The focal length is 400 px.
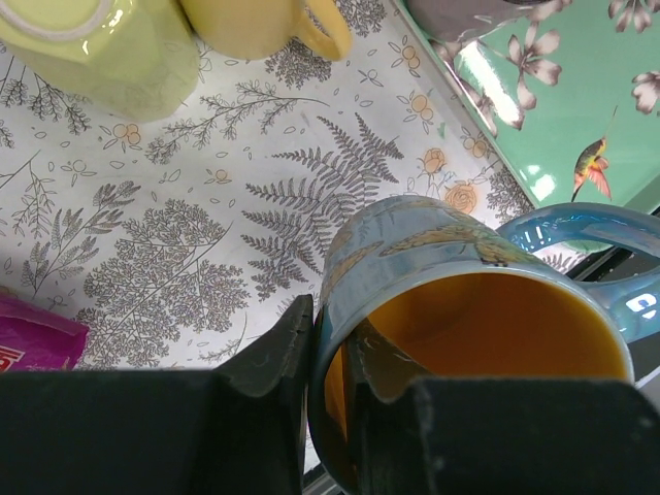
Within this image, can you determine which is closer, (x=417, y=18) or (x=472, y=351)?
(x=472, y=351)

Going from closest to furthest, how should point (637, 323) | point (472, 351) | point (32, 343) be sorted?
point (637, 323)
point (472, 351)
point (32, 343)

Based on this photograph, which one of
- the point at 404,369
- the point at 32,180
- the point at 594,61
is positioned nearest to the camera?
the point at 404,369

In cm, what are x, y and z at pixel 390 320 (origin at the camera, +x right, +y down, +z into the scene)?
(2.6, 3.0, 17.8)

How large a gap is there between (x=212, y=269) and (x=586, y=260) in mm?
321

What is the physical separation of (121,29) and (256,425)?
18.3 cm

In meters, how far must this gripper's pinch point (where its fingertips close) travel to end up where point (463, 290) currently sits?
0.063

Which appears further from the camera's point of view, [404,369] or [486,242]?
[486,242]

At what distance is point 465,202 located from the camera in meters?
0.323

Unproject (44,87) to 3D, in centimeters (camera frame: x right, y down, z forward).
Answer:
(-18.7, -10.7, 25.9)

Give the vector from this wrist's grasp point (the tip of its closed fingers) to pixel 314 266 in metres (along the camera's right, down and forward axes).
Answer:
(-0.012, -0.007, 0.164)

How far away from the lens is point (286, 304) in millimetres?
316

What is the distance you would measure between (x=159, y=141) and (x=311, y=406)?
9.28 inches

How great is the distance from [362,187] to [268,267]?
94 millimetres

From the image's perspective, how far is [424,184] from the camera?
314 millimetres

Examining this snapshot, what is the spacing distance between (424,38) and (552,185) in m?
0.159

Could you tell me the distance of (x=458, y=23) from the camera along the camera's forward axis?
251 mm

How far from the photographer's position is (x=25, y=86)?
0.257 meters

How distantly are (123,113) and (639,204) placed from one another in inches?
16.04

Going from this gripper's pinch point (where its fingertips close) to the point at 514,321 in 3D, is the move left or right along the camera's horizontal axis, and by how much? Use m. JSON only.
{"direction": "right", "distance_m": 0.069}

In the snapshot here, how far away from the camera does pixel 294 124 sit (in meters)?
0.289

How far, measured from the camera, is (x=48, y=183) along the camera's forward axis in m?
0.271

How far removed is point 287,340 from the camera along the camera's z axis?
0.097 m

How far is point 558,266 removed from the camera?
1.148ft

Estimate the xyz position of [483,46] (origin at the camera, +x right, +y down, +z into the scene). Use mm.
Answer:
(113, -152, 296)

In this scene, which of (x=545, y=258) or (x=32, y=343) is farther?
(x=545, y=258)

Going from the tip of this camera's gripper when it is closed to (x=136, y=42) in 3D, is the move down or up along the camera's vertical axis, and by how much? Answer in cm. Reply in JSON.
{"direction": "up", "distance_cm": 11.2}
